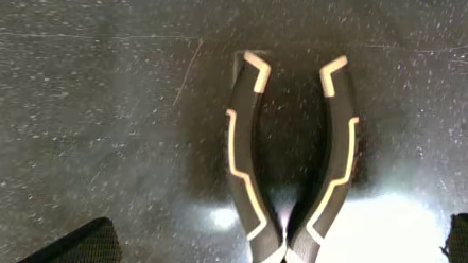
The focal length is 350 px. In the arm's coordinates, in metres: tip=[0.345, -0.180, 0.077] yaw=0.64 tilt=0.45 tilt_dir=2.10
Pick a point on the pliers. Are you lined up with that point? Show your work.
Pliers: at (243, 165)
Spot straight below the gripper: (277, 186)
Error right in the image ≈ -0.014 m
Error up in the image ≈ 0.012 m
Image right, in the arm's axes = (cos(yaw), sin(yaw)) = (cos(0.64), sin(0.64)) = (0.802, 0.597)
Image up, in the arm's axes = (-sin(yaw), cos(yaw)) = (-0.597, 0.802)
Move = error right · image right + error up · image up = -0.014 · (0.802, 0.597) + 0.012 · (-0.597, 0.802) = (-0.018, 0.001) m
Goal = tip + move = (0.345, -0.180) + (-0.018, 0.001) = (0.327, -0.179) m
Length of the move = √((-0.018)² + 0.001²) = 0.018 m
Lined up (within 0.02 m)? 0.018 < 0.02, so yes
